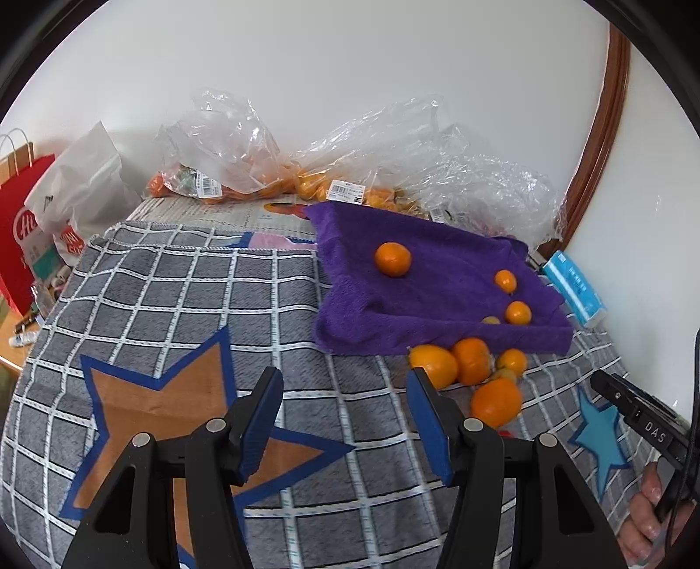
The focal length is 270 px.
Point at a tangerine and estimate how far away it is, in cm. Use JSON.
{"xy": [392, 258], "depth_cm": 27.6}
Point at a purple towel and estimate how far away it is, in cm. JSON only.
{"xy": [370, 313], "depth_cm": 19.1}
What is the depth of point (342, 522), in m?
0.111
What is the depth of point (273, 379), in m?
0.102
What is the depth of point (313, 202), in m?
0.399
